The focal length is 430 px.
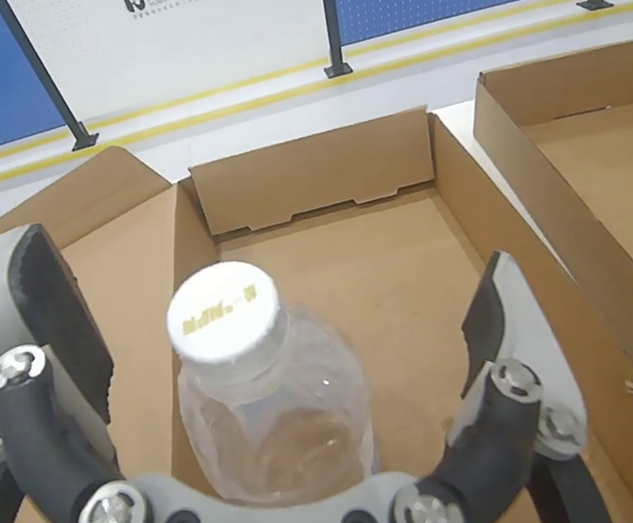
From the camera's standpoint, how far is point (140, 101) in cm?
220.4

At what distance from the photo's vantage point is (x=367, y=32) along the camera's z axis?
2.221 m

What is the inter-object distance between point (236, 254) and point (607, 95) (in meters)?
0.375

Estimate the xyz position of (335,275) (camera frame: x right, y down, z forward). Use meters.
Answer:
(0.015, 0.010, 0.336)

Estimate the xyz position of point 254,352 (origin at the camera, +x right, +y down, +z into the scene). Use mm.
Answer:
(-15, 22, 102)

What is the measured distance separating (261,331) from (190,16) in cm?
229.6

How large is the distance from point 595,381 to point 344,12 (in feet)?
7.582

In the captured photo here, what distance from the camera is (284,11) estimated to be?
2.038m

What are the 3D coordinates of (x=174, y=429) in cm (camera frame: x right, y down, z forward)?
(-7.0, 8.3, 21.0)

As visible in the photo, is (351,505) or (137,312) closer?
(351,505)

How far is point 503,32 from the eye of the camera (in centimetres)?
220.8

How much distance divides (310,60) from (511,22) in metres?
1.093

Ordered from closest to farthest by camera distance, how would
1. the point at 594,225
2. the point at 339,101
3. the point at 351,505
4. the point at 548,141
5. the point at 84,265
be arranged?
the point at 351,505, the point at 594,225, the point at 84,265, the point at 548,141, the point at 339,101

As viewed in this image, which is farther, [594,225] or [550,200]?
[550,200]

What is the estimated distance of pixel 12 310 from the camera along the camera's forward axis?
0.085 meters

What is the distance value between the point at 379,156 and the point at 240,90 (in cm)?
213.7

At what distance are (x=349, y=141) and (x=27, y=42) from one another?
2287mm

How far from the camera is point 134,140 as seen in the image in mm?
2119

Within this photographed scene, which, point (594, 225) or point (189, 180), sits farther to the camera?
point (189, 180)

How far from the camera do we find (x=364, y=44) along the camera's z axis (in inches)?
89.89

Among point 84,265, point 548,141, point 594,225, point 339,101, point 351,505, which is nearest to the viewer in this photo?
point 351,505

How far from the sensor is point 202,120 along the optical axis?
2143 millimetres

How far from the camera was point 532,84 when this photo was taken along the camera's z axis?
386 millimetres
